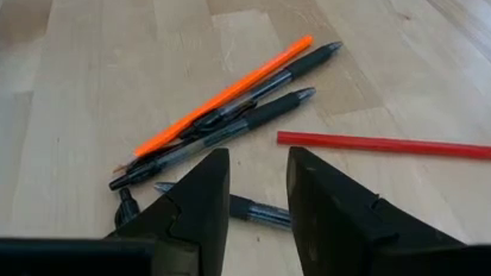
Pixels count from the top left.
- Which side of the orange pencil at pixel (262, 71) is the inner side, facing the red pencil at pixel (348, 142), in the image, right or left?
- right
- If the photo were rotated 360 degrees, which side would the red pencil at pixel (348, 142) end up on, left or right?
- right
